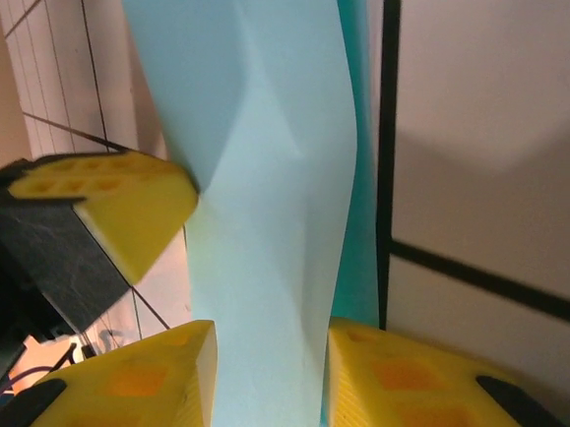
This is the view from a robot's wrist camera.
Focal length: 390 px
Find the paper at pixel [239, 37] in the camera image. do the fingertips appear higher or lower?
Lower

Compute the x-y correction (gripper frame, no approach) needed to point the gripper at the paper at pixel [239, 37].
0.3 inches to the left, 2.5 inches up

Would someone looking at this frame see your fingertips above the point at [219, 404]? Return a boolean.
True

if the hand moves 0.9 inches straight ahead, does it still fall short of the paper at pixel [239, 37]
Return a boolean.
True

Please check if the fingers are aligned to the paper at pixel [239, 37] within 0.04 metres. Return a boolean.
False

